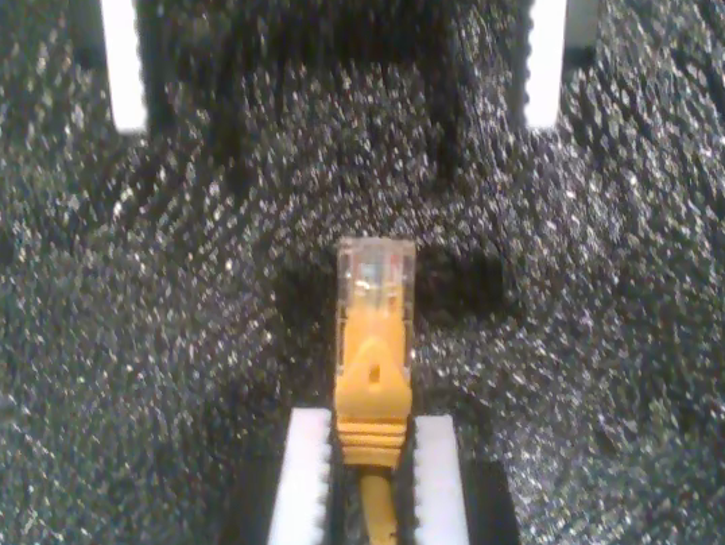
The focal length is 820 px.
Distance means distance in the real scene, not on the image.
distance from the spot at pixel (x=611, y=220) to the spot at pixel (x=278, y=163)?
=> 16.4 cm
Distance of the spot at pixel (x=132, y=283) from the lens?
=> 40.2 cm
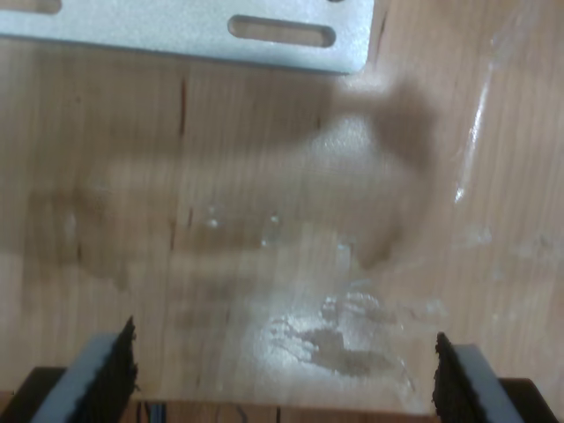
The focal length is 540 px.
distance from the spot at pixel (x=278, y=296) to the spot at pixel (x=541, y=249)?
=> 9.2 cm
Distance of the spot at pixel (x=541, y=249) from the lens?
=> 18.6 cm
